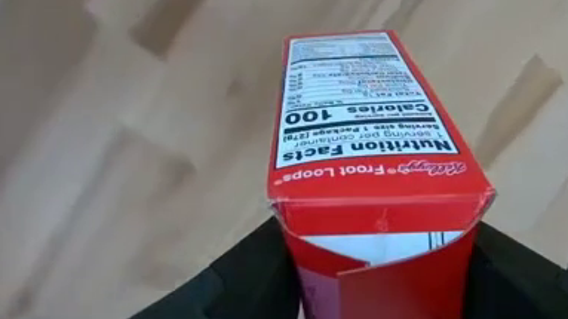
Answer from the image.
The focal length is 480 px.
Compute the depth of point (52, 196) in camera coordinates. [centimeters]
26.2 centimeters
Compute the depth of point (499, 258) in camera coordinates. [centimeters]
7.5 centimeters
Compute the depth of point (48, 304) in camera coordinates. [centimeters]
27.8 centimeters
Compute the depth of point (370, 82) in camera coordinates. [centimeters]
12.3 centimeters
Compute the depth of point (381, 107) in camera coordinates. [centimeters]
10.8 centimeters
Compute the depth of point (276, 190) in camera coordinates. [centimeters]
8.4 centimeters
